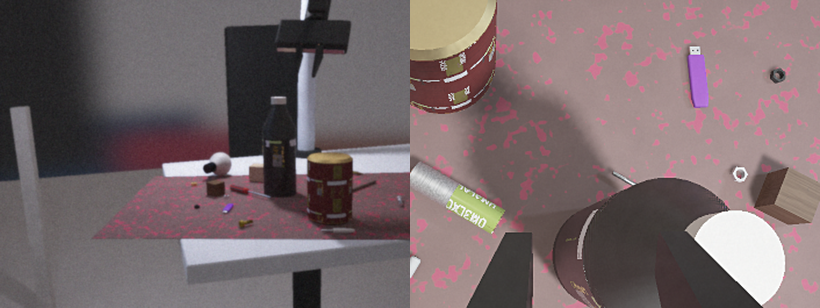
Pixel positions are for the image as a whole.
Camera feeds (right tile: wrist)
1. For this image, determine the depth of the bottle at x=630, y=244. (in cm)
About 20.1 centimeters.
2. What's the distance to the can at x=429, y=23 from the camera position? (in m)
About 0.250 meters.
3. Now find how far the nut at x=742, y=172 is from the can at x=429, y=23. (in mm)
About 244 millimeters.
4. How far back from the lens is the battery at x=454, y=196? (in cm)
About 32.6 centimeters.
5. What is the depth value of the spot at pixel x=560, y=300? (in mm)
About 347 millimeters.
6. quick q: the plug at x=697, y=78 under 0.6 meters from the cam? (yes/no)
Yes.
